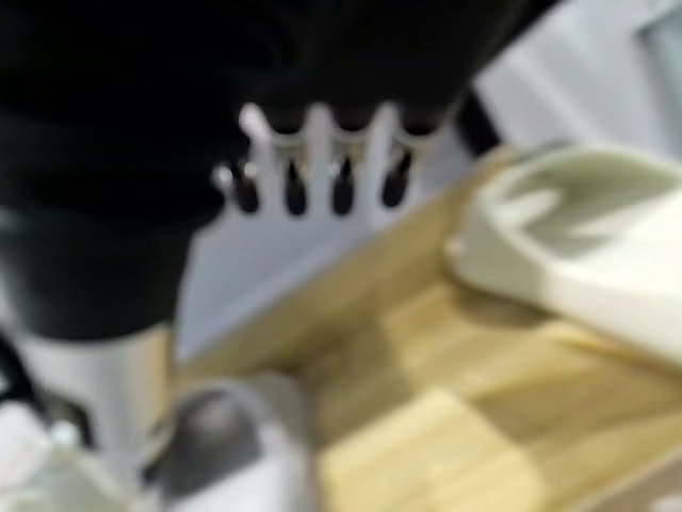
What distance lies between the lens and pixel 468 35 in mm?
70

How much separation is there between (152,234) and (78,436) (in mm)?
111

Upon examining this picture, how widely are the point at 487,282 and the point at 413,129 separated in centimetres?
9.1

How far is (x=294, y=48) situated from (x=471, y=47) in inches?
1.58

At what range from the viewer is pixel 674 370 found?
0.142 m

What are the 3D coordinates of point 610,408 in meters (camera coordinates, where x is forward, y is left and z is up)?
(0.147, -0.125, -0.059)

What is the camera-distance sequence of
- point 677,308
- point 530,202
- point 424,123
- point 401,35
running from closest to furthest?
point 401,35 < point 424,123 < point 677,308 < point 530,202

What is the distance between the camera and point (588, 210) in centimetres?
18.0

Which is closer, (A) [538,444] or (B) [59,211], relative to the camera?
(B) [59,211]

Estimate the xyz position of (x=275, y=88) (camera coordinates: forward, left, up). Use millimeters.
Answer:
(75, 11, 41)

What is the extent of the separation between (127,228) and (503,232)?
0.162 meters

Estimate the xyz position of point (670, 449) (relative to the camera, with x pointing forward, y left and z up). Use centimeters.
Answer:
(12.8, -13.5, -6.9)

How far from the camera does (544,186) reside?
0.183 meters

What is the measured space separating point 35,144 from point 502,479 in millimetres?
200

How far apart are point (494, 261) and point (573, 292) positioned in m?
0.036

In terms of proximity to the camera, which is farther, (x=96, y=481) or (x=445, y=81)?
(x=96, y=481)

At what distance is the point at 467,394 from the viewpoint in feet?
0.586

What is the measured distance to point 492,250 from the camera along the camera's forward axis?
0.571ft

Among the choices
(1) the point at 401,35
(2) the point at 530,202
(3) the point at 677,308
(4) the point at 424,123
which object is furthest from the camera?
(2) the point at 530,202

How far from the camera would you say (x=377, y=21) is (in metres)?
0.066

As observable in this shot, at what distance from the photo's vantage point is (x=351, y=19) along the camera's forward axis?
65 mm

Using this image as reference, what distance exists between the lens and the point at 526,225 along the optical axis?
0.185 meters
